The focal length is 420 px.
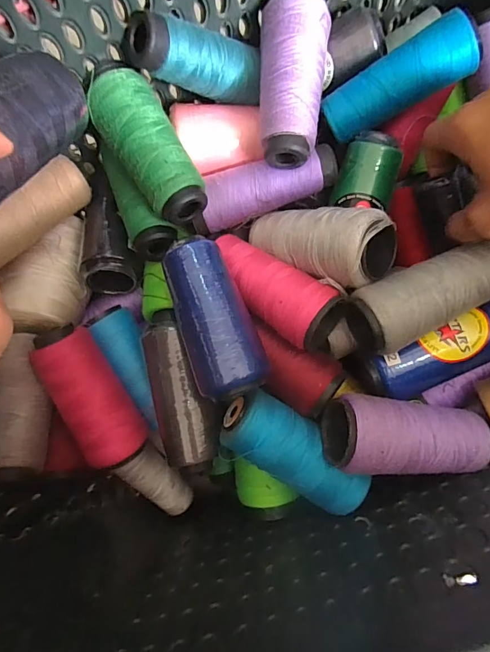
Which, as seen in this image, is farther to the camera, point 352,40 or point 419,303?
point 352,40

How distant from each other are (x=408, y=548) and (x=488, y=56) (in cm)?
36.8

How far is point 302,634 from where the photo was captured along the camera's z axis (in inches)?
7.95

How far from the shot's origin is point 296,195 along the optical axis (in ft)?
1.070

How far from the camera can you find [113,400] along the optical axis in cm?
31.6

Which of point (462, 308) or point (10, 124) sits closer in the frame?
point (10, 124)

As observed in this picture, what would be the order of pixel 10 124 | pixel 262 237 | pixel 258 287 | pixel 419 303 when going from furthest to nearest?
1. pixel 262 237
2. pixel 258 287
3. pixel 419 303
4. pixel 10 124

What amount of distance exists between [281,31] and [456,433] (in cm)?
29.9

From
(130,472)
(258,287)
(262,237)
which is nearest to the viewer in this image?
(258,287)

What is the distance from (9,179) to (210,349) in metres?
0.149

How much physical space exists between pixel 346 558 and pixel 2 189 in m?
0.272

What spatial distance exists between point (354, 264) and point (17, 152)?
0.198 metres

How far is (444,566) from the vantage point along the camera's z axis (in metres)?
0.217

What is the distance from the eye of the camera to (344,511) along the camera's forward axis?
311 mm

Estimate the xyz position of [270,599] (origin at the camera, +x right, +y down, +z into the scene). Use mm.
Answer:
(15, 155, 237)

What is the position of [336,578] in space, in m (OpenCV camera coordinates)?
(0.052, 0.143, 0.237)

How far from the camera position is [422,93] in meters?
0.316

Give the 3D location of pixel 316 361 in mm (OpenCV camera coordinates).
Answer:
(52, 26, 306)

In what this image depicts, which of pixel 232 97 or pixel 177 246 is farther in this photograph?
pixel 232 97

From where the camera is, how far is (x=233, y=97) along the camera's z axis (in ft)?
1.063

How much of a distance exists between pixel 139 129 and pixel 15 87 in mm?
101

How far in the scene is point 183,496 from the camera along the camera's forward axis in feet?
1.382

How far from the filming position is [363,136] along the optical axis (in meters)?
0.331
